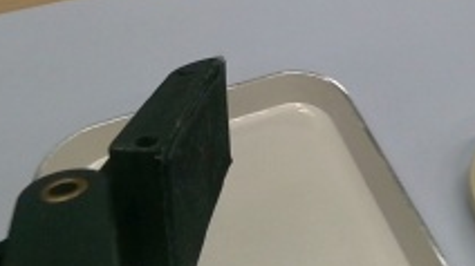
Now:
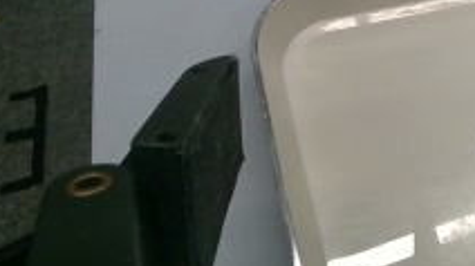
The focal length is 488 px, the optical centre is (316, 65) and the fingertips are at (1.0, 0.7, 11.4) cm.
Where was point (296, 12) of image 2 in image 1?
[74, 155]
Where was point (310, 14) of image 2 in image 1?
[87, 155]
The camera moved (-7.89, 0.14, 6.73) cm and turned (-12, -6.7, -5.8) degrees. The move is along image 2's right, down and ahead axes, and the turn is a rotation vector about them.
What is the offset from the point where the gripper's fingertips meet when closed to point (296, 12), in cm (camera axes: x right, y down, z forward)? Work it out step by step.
Same point in image 1: (74, 155)
Lens distortion: small
With the camera's turn undone = (74, 155) rotated by (12, 6.7, 5.8) degrees = (141, 29)
Disparity in x = 141 - 296 = -155 px
Pixels from centre = 141 - 316 = -175 px
Depth = (focal length * move right - pixels from centre * move ahead) / disparity = (488 * (-7.89) - (-175) * 6.73) / (-155) = (-3850.32 - (-1177.75)) / (-155) = -2672.57 / (-155) = 17.2 cm
Right of the camera = (x - centre x) * depth / focal length = (296 - 316) * 17.2 / 488 = -0.7 cm
Down from the camera = (y - centre y) * depth / focal length = (12 - 65) * 17.2 / 488 = -1.9 cm
Offset = (right, down, depth) - fingertips = (-0.7, -1.9, 17.2) - (1.0, 0.7, 11.4) = (-1.7, -2.6, 5.8) cm
Between the fingers? no
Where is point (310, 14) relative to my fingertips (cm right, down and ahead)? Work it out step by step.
Same point in image 1: (87, 155)
Lens distortion: small
With the camera's turn undone = (87, 155) rotated by (12, 6.7, 5.8) degrees = (153, 31)
Disparity in x = 153 - 310 = -157 px
Pixels from centre = 153 - 316 = -163 px
Depth = (focal length * move right - pixels from centre * move ahead) / disparity = (488 * (-7.89) - (-163) * 6.73) / (-157) = (-3850.32 - (-1096.99)) / (-157) = -2753.33 / (-157) = 17.5 cm
Right of the camera = (x - centre x) * depth / focal length = (310 - 316) * 17.5 / 488 = -0.2 cm
Down from the camera = (y - centre y) * depth / focal length = (14 - 65) * 17.5 / 488 = -1.8 cm
Offset = (right, down, depth) - fingertips = (-0.2, -1.8, 17.5) - (1.0, 0.7, 11.4) = (-1.2, -2.5, 6.1) cm
Between the fingers? no
